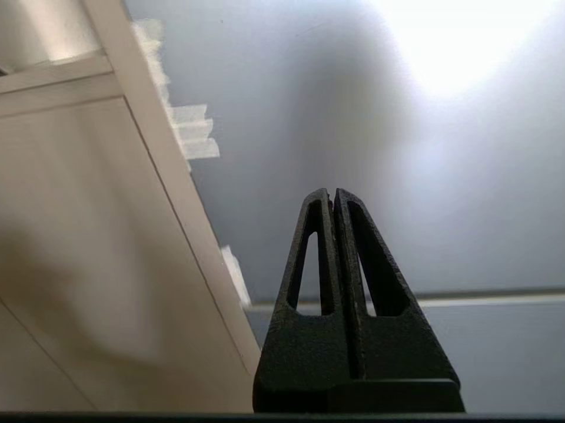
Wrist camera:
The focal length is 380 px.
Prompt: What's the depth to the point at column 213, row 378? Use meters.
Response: 0.776 m

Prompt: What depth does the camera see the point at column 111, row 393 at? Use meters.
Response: 0.899 m

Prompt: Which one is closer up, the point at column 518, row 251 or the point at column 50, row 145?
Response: the point at column 518, row 251

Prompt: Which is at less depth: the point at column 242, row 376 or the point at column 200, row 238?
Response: the point at column 200, row 238

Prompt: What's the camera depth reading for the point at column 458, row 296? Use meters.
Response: 0.462 m

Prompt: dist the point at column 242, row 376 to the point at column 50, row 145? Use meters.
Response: 0.531 m

